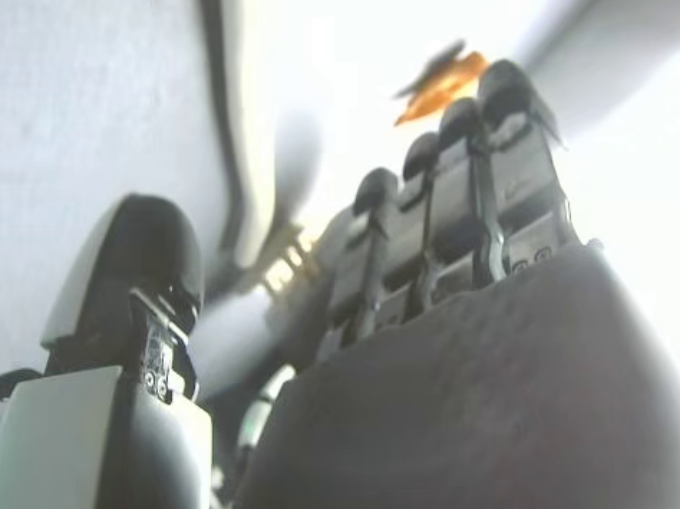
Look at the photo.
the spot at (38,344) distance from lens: 34.5 centimetres
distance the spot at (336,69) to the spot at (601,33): 27.5 centimetres
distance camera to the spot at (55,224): 24.6 centimetres
